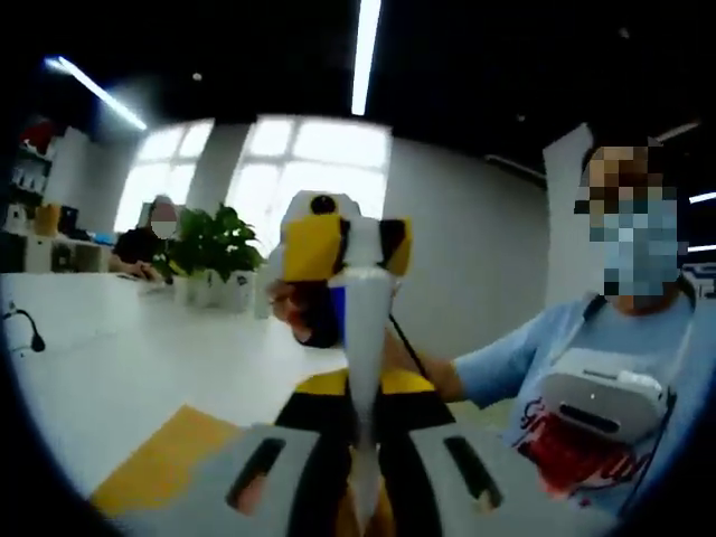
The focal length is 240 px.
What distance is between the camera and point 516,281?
2.44 metres

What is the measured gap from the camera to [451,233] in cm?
241.0

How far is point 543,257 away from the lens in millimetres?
2473

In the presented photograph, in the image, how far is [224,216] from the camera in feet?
2.27

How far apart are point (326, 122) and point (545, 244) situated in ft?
10.66

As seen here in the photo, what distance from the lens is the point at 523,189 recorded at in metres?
2.49

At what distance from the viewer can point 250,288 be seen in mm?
756

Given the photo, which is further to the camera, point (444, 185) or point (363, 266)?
point (444, 185)

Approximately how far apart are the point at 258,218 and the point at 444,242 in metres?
2.03

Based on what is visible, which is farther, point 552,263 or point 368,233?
point 552,263

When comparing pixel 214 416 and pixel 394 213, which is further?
pixel 394 213

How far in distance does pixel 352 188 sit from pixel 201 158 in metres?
2.03

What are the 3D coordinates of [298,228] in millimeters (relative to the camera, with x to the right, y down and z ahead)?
(-30, -17, 101)

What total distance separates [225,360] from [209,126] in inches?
131.58

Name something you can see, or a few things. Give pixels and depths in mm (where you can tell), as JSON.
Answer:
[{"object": "light blue shirt", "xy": [618, 332]}, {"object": "white toothpaste tube", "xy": [359, 336], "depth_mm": 81}]

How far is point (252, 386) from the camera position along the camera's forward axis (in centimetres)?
29.6

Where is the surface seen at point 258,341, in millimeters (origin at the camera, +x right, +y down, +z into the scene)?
(-253, 181, 496)

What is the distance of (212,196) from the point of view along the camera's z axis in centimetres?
221.2
